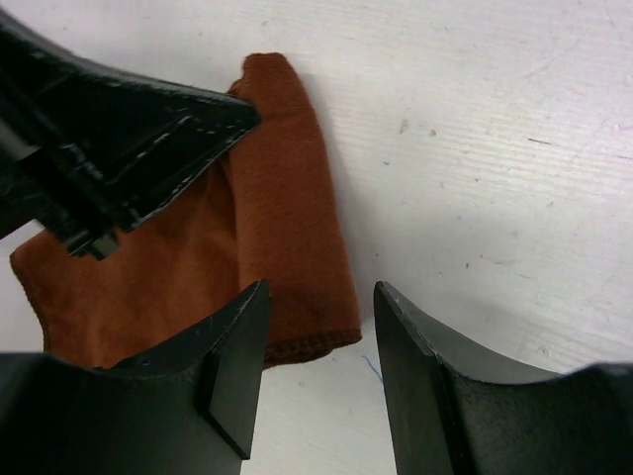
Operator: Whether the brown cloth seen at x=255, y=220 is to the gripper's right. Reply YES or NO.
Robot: NO
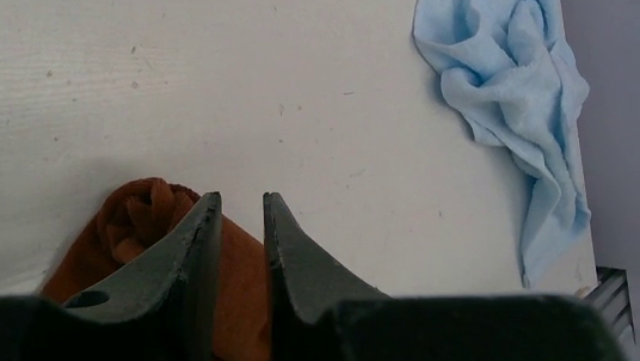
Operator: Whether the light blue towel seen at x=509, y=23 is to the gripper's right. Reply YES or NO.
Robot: YES
